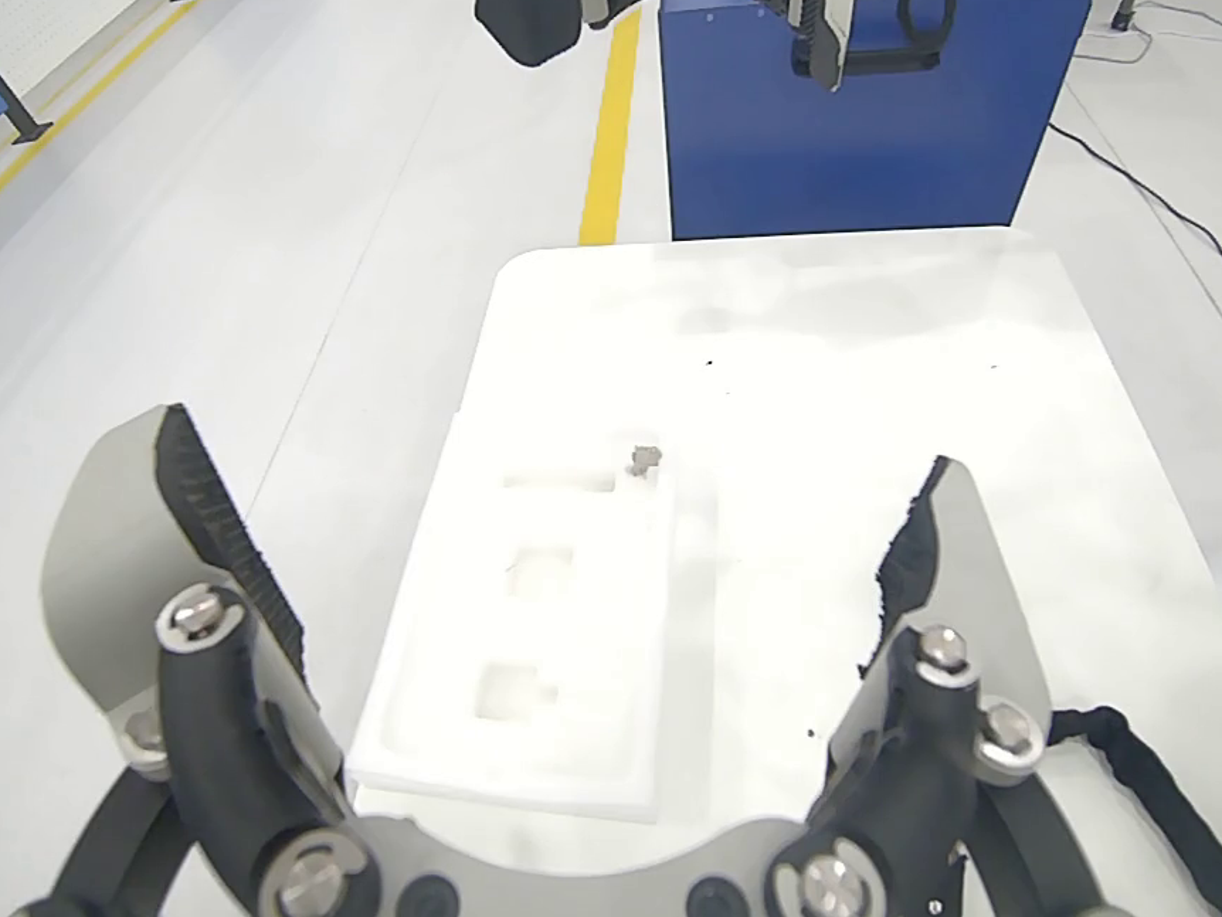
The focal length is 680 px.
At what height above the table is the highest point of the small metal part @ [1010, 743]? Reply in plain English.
Its top is 39.5 cm up.
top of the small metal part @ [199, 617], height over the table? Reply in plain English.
Its top is 41.6 cm up.
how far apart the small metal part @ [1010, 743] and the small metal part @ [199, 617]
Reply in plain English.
I get 9.7 cm.
